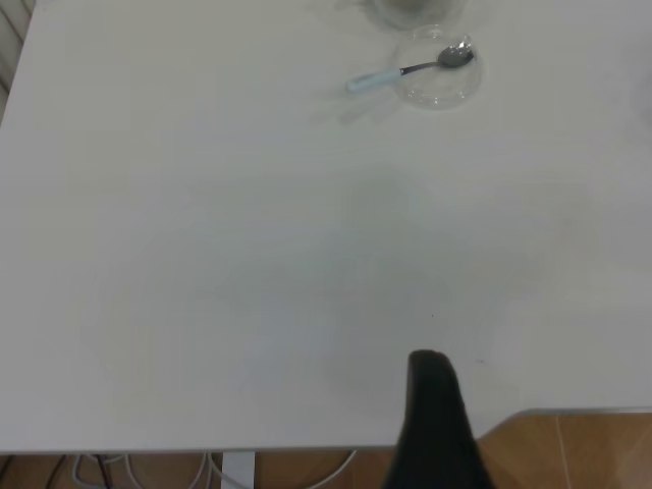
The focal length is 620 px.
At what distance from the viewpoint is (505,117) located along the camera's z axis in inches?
22.19

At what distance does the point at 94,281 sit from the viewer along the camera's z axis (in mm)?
500

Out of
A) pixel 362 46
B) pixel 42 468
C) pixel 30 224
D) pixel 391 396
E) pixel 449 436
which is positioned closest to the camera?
pixel 449 436

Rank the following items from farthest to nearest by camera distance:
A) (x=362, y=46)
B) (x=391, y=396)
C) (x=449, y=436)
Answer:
(x=362, y=46) > (x=391, y=396) > (x=449, y=436)

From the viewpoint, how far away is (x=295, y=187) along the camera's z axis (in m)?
0.536

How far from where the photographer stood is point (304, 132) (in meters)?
0.561

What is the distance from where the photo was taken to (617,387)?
45.8 cm

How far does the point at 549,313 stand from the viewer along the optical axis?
1.587ft

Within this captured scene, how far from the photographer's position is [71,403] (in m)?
0.459

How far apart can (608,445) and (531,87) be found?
802 mm

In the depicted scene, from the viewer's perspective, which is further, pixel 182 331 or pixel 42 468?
pixel 42 468

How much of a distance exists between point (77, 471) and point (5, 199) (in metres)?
0.725

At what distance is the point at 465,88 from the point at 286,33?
0.593 ft

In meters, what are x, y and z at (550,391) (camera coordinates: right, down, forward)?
(0.158, 0.102, 0.458)

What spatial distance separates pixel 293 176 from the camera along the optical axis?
0.541 meters

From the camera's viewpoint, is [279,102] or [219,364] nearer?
[219,364]

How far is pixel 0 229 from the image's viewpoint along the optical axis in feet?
1.709

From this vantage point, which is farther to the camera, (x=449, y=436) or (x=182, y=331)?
(x=182, y=331)

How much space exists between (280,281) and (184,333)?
84 millimetres

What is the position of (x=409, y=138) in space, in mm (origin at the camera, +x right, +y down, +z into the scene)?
(68, -102, 557)

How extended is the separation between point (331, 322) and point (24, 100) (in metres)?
0.355

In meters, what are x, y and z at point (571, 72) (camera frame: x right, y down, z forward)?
(0.221, -0.166, 0.584)

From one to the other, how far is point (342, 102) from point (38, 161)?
27.4cm
